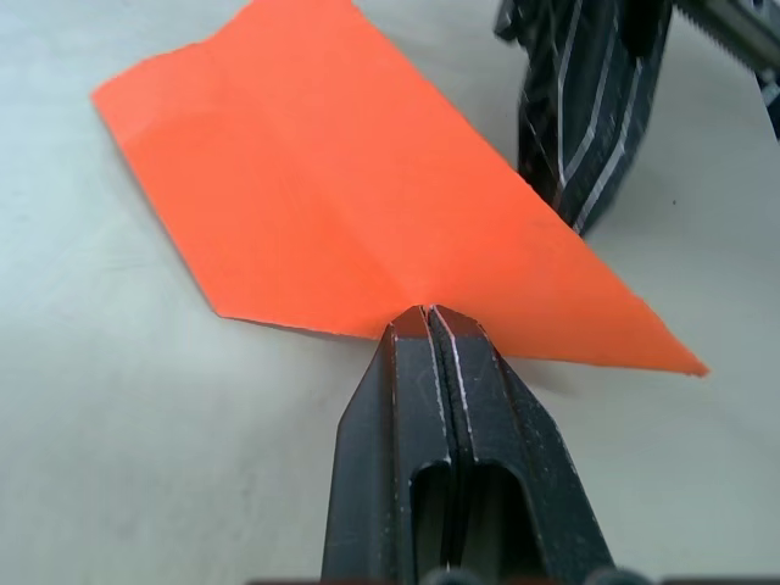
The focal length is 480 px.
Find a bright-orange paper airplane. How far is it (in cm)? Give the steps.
Position in the image: (326, 195)
Edge pixels: (302, 327), (489, 145)
Apparent span = √((489 - 302)² + (327 - 145)²) = 261 px
Physical span ≈ 6.2 cm
Distance = focal length · physical span / apparent span = 480 · 6.2 / 261 = 11.4 cm
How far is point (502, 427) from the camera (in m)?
0.063
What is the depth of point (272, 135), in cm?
12.6
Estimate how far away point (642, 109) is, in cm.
10.7
